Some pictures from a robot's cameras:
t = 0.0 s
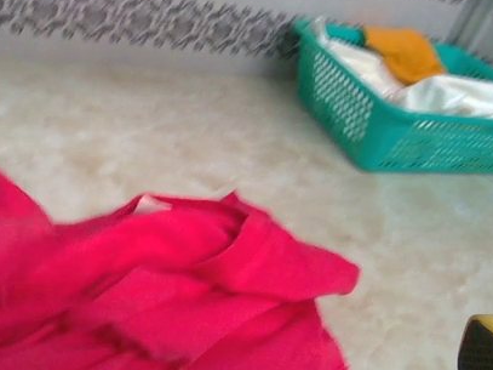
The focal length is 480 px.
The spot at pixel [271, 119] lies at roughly 25.2 inches from the camera.
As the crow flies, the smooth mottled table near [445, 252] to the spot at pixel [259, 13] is 15.7 inches.
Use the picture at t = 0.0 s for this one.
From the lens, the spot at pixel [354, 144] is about 23.4 inches away.
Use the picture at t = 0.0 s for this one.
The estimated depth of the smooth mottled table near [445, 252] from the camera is 20.3 inches.
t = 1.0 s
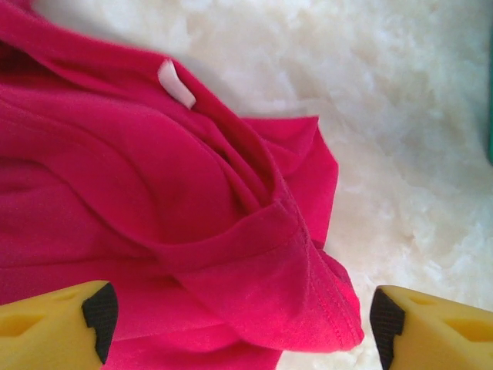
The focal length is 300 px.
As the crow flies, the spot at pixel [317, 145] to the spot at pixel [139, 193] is 5.1 inches.
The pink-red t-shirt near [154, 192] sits 5.4 inches from the camera.
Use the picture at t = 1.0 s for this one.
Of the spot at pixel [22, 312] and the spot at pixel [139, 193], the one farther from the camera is the spot at pixel [139, 193].
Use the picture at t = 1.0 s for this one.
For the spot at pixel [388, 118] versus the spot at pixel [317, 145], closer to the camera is the spot at pixel [317, 145].
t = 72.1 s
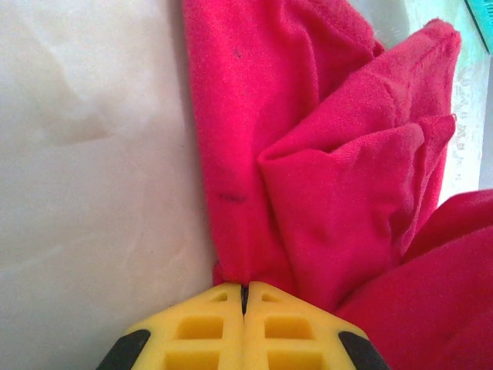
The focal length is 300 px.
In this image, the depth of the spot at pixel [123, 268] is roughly 2.4 inches.
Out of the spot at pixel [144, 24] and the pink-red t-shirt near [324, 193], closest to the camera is the spot at pixel [144, 24].
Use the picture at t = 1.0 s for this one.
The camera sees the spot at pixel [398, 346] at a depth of 3.1 inches.
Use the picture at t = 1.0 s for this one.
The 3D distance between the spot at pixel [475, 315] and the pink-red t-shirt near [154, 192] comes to 4.7 inches.
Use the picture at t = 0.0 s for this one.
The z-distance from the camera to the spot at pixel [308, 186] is 21.2 inches.
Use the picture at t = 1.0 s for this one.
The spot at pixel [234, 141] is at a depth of 6.3 inches.
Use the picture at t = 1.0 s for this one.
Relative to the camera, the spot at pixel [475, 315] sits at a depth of 2.8 inches.
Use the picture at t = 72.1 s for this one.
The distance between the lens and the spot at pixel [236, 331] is 2.5 inches.
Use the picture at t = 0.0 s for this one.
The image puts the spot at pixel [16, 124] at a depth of 18.3 inches.
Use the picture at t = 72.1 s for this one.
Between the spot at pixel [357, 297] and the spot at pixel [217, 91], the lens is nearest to the spot at pixel [217, 91].
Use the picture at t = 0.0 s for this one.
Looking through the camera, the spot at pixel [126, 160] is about 18.6 inches away.
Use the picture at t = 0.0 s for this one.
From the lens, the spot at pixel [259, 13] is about 26.4 inches away.
